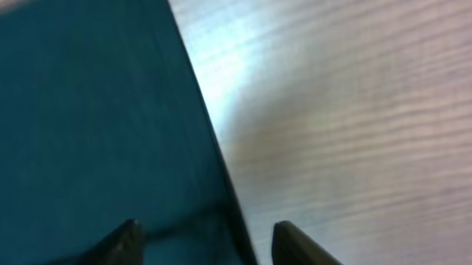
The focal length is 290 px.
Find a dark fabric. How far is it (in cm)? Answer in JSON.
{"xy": [68, 144], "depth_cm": 24.0}
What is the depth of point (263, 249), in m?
0.23
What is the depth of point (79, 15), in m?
0.22
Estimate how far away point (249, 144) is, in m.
0.22
